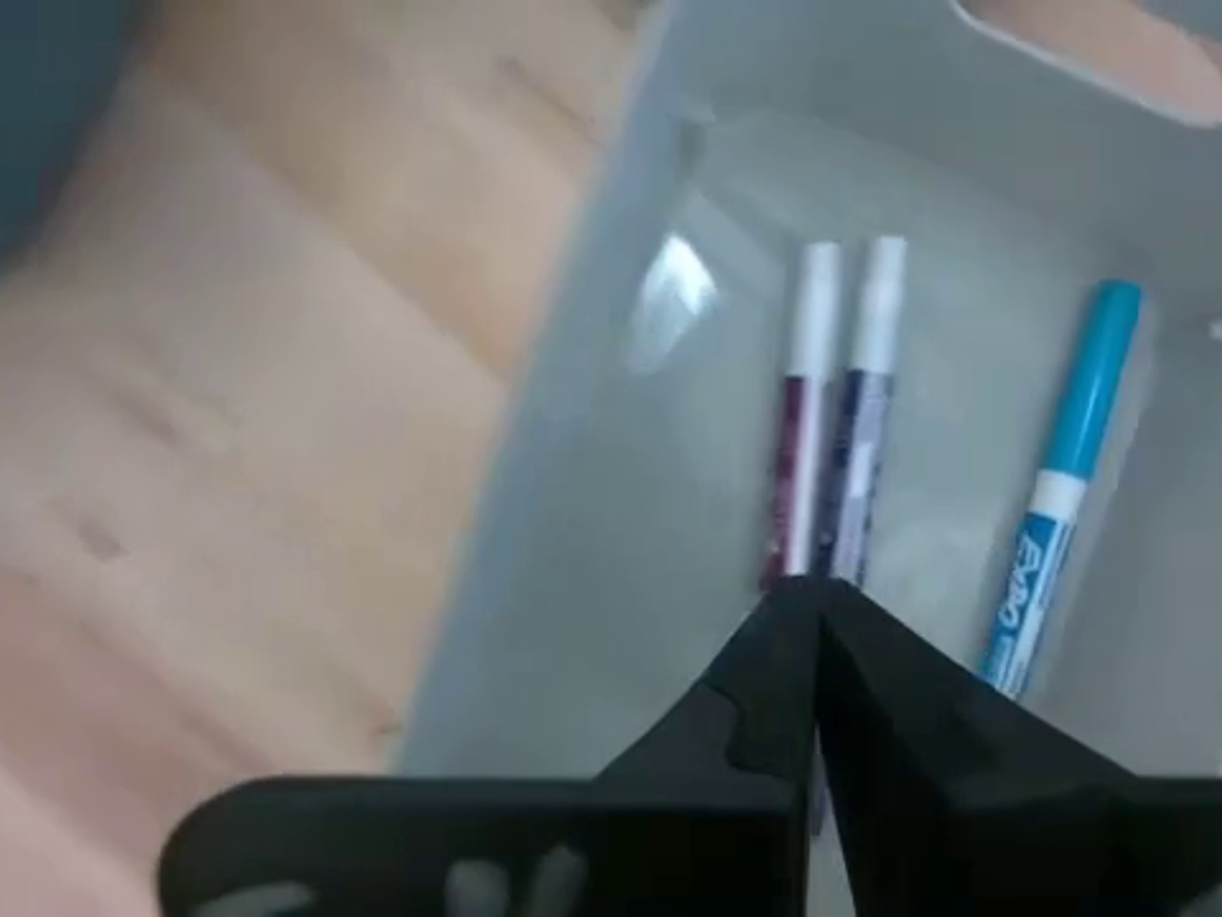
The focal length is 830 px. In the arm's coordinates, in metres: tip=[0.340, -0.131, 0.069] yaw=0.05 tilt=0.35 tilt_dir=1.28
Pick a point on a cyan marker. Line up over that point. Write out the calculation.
Cyan marker: pixel (1065, 485)
Where the gripper would land: (736, 534)
Offset right in the picture: about 0.076 m
Offset up in the picture: about 0.011 m
Picture right, in the arm's axes = (cos(yaw), sin(yaw)) = (cos(0.05), sin(0.05)) = (0.999, 0.050)
Picture up, in the arm's axes = (-sin(yaw), cos(yaw)) = (-0.050, 0.999)
Move = offset right * picture right + offset up * picture up = 0.076 * (0.999, 0.050) + 0.011 * (-0.050, 0.999) = (0.075, 0.015) m
Target = tip + move = (0.340, -0.131) + (0.075, 0.015) = (0.415, -0.116) m
Length of the move = sqrt(0.075^2 + 0.015^2) = 0.076 m
Lined up before the move (within 0.02 m)? 0.076 >= 0.02, so no
